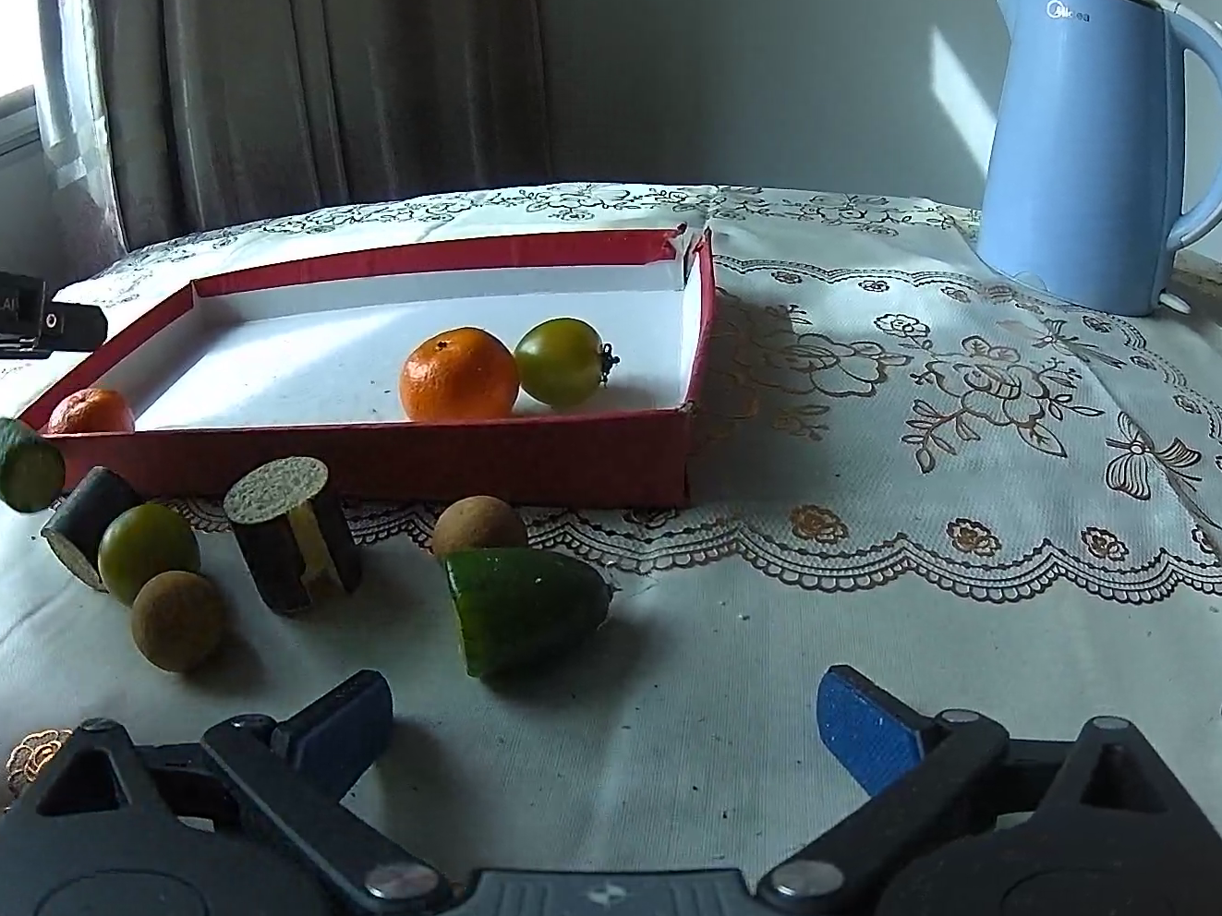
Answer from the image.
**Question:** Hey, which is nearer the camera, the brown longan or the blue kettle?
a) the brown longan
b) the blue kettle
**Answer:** a) the brown longan

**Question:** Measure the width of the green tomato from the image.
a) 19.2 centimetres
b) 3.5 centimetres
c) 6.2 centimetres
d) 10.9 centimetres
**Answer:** b) 3.5 centimetres

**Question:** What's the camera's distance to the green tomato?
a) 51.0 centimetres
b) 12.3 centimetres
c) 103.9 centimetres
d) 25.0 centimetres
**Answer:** d) 25.0 centimetres

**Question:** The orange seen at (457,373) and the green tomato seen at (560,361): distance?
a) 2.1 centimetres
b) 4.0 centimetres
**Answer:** b) 4.0 centimetres

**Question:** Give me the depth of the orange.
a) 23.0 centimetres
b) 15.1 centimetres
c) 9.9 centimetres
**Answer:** a) 23.0 centimetres

